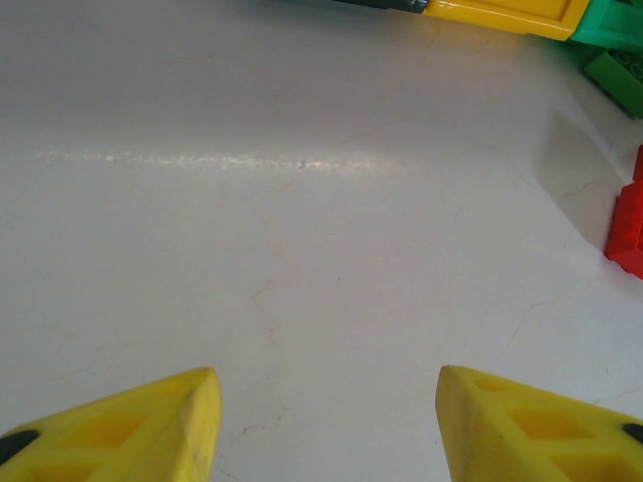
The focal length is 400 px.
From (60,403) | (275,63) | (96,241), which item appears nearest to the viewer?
(60,403)

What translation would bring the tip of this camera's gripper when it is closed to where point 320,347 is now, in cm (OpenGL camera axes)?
(-0.2, -1.8, -10.0)

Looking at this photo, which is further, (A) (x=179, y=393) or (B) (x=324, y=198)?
(B) (x=324, y=198)

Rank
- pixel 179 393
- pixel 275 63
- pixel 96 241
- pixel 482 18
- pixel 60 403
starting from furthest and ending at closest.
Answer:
1. pixel 482 18
2. pixel 275 63
3. pixel 96 241
4. pixel 60 403
5. pixel 179 393

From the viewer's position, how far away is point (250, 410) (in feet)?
0.579

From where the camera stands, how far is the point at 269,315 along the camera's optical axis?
19.1 centimetres

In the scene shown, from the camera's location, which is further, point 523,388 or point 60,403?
point 60,403

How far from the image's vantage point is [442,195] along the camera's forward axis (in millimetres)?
243

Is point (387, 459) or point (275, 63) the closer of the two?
point (387, 459)

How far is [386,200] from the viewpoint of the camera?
230mm

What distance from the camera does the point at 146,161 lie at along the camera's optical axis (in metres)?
0.197

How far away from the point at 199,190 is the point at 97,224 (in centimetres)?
4.9

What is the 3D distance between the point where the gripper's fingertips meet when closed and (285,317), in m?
0.102

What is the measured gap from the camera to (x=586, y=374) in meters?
0.235

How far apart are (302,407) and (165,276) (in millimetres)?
88

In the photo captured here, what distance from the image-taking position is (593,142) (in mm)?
301

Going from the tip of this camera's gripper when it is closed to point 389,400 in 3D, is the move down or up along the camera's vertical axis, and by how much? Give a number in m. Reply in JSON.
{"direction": "down", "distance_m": 0.045}

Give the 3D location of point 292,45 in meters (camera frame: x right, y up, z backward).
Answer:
(-0.018, 0.121, -0.245)

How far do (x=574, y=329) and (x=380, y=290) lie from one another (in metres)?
0.131

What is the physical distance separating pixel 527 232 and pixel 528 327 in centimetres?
6.2

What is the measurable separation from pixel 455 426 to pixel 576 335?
0.676ft

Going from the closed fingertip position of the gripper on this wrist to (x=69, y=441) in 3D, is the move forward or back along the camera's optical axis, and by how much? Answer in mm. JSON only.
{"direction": "back", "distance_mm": 31}

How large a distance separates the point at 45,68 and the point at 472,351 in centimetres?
26.7

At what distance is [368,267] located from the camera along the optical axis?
0.214 meters

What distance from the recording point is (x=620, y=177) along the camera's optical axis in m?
0.298

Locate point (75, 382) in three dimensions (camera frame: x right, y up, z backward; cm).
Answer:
(-10.1, -5.8, -16.1)

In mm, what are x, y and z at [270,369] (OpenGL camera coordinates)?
(-24, -60, -184)
